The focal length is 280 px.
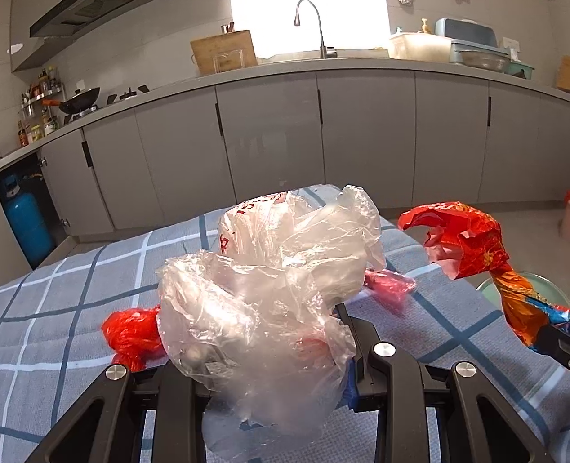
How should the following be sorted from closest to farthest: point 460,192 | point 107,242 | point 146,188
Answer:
point 460,192, point 146,188, point 107,242

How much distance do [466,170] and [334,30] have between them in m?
1.083

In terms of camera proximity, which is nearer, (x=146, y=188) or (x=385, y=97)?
(x=385, y=97)

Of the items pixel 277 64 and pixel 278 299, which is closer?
pixel 278 299

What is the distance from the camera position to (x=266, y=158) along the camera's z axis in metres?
1.197

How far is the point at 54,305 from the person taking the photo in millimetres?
313

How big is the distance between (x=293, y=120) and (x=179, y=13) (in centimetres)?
117.7

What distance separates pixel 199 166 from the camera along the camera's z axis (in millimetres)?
1233

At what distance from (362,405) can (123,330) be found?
236mm

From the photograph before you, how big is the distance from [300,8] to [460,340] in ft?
5.046

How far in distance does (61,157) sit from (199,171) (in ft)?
3.101

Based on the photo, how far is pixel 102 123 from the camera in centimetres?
112.6

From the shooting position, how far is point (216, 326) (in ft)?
0.228

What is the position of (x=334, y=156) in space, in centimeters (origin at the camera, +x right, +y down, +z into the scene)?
(21.5, -32.7, 117.3)

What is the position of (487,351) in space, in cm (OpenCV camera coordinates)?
(19.0, 11.3, 19.1)

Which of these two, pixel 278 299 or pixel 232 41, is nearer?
pixel 278 299

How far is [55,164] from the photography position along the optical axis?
1.239m

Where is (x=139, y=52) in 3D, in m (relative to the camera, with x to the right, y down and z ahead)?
(-0.985, -1.207, 1.397)

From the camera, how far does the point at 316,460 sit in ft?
0.485

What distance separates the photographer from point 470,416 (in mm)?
44

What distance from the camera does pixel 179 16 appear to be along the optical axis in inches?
50.38

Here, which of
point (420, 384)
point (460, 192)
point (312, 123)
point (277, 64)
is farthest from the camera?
point (460, 192)

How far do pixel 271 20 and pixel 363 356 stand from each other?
1777 millimetres
